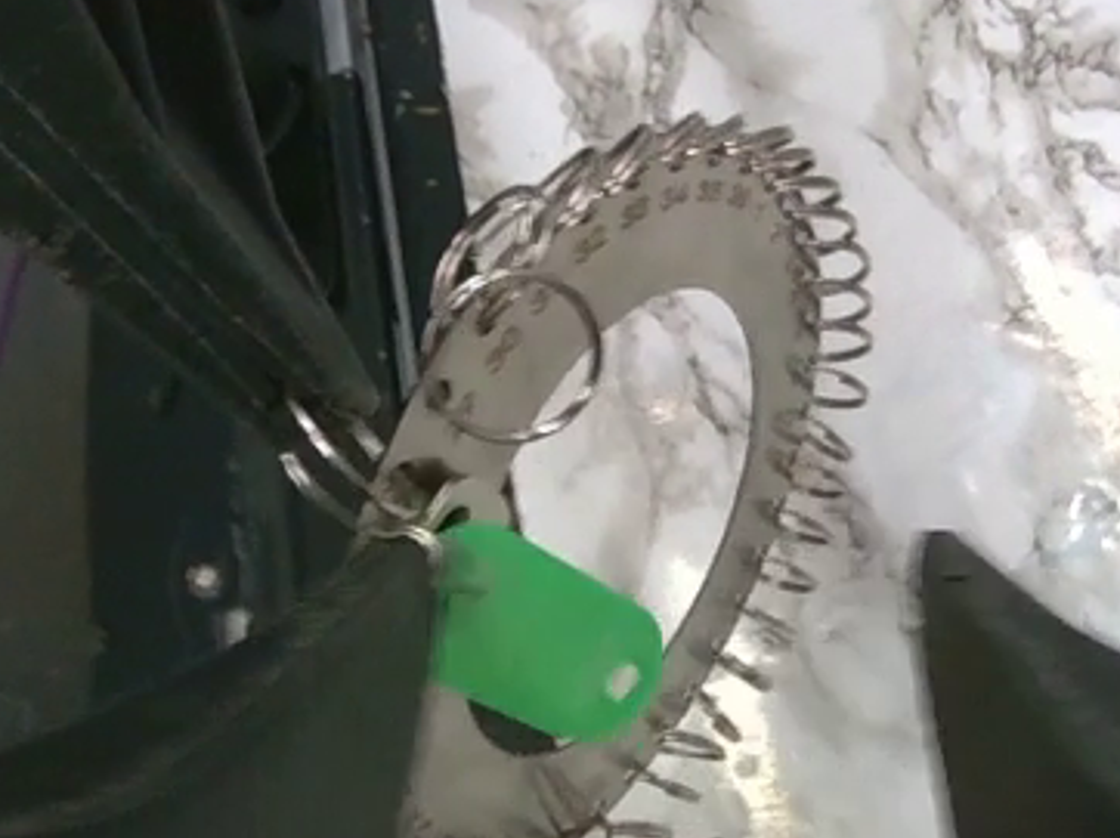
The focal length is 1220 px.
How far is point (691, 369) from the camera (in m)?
0.38
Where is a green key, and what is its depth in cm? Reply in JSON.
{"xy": [542, 644], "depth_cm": 16.2}
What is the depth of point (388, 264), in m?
0.44
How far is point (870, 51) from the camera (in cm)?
40.6
